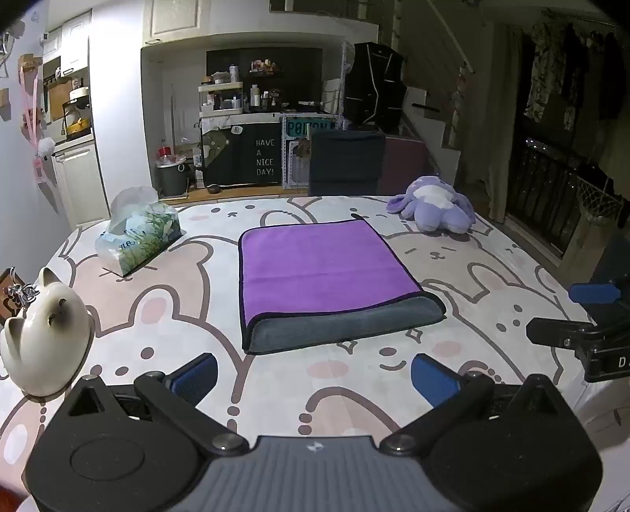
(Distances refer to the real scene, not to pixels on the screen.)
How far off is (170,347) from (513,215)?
3316 mm

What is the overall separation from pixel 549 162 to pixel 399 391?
9.810 ft

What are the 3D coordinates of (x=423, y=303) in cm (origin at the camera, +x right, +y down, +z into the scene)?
(16.4, 2.3, 42.0)

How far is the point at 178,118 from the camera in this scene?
6.571 ft

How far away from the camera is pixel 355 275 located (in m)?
0.496

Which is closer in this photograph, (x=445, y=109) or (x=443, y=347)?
(x=443, y=347)

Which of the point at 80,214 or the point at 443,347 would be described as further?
the point at 80,214

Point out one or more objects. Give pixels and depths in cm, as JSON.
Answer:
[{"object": "purple plush toy", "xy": [433, 208], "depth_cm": 62.6}, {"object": "purple towel", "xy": [323, 264], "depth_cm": 51.6}, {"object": "tissue pack", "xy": [138, 242], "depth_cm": 46.6}, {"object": "bunny-print tablecloth", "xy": [491, 268], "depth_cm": 55.1}]

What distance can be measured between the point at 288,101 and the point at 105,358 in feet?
7.988

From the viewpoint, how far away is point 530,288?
1.644 feet

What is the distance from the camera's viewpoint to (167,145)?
2.078 meters

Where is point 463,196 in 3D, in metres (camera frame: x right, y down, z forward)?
(0.411, -0.254, 0.710)

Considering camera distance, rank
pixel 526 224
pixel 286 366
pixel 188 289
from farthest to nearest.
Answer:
1. pixel 526 224
2. pixel 188 289
3. pixel 286 366

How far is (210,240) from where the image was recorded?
22.72 inches

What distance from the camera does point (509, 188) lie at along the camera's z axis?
2538 mm

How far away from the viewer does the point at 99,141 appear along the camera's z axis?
154.5 centimetres

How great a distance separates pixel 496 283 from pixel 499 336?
0.521 feet

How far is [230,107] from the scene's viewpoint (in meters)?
1.810
